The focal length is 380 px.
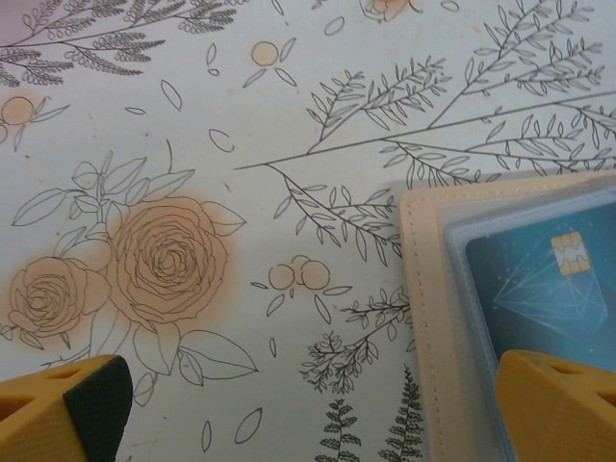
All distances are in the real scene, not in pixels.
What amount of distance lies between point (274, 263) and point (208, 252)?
0.072 feet

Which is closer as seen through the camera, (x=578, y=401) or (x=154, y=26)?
(x=578, y=401)

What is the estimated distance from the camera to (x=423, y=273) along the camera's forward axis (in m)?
0.118

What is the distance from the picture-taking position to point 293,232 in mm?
122

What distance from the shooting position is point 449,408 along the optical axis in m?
0.113

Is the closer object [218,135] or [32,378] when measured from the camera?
[32,378]

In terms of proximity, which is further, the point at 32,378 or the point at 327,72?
the point at 327,72

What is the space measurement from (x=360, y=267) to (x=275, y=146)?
0.048 m

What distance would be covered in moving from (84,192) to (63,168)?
1.2cm

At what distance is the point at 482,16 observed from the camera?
5.02 inches

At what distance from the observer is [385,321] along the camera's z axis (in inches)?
4.60

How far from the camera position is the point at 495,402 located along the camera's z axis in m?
0.111

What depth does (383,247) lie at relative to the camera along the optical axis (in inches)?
4.71

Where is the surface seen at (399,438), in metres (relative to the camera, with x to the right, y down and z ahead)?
(0.029, 0.062, 0.112)

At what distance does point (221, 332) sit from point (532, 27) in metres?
0.144

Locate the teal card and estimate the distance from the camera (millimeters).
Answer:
(540, 290), 109 millimeters

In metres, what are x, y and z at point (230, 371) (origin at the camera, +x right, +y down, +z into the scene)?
(-0.023, 0.044, 0.118)

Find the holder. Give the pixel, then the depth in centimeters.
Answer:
(429, 318), 11.6 centimeters

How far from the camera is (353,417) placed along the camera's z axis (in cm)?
11.4
